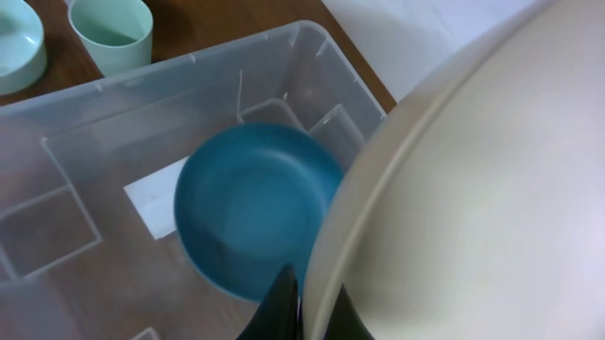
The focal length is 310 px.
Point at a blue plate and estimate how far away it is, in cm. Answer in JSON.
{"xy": [259, 179], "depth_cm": 38.0}
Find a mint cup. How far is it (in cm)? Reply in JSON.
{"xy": [112, 23], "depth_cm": 35.8}
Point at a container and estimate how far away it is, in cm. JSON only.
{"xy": [99, 282], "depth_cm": 30.6}
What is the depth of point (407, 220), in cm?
11.3
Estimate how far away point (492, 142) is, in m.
0.110
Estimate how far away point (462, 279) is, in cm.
13.0
